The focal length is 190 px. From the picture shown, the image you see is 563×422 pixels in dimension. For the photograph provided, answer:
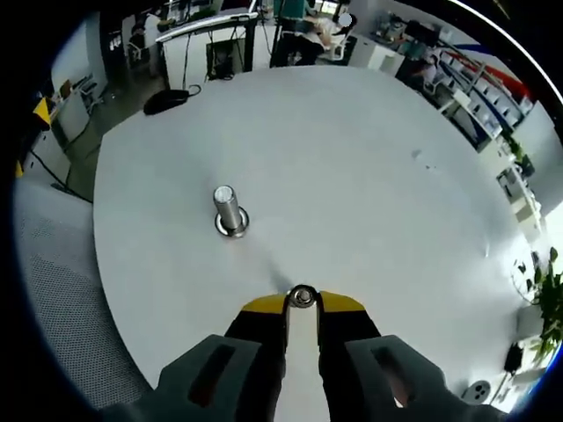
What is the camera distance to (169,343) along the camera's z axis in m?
0.12

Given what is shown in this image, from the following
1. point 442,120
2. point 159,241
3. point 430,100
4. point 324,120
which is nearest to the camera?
point 159,241

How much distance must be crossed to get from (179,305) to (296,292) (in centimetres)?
12.6

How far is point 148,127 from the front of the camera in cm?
24.7

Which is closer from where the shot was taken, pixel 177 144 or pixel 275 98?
pixel 177 144

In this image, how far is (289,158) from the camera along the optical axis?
251mm

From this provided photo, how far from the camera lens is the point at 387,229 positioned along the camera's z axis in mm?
223

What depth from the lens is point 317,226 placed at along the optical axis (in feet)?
0.68

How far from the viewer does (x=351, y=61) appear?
236.1 cm

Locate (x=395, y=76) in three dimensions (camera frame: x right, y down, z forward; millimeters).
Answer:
(1886, -2584, 2474)

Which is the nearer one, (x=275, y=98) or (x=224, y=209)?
(x=224, y=209)

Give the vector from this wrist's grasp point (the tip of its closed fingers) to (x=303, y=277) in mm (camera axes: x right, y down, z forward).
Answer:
(-5, 11, 52)

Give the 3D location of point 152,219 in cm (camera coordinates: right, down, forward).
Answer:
(-17.4, 1.0, 17.6)

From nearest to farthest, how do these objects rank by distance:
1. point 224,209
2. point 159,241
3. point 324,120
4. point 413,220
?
point 224,209
point 159,241
point 413,220
point 324,120

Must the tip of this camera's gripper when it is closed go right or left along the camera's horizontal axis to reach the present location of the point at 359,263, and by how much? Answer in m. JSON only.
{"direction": "right", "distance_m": 0.059}

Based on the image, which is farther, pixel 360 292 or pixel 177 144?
pixel 177 144

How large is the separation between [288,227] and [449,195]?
34.1cm

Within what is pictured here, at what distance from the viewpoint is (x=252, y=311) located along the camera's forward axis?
81 millimetres

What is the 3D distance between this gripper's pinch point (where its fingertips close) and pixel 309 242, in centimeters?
7.4

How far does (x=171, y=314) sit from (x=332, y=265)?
0.592 feet

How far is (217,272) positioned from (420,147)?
460 millimetres

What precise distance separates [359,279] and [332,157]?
0.17 metres

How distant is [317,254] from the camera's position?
19.3 centimetres

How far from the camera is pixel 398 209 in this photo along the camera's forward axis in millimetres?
243

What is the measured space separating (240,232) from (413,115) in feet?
1.92

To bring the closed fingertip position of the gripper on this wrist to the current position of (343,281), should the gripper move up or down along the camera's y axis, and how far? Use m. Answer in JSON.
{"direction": "down", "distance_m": 0.019}

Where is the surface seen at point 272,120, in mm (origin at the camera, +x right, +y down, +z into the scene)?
(-41, -155, 288)
